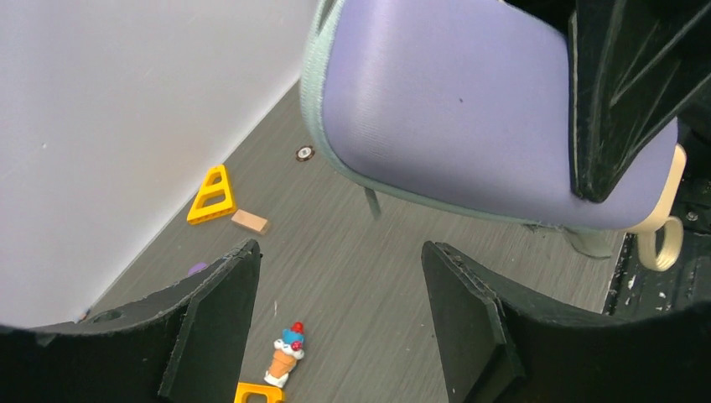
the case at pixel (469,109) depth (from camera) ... 11.5 centimeters
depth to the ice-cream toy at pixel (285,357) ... 45.0 centimeters
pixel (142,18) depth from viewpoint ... 59.7 centimeters
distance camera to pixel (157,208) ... 70.5 centimeters
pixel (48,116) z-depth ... 53.4 centimeters
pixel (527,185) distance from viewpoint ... 13.1 centimeters
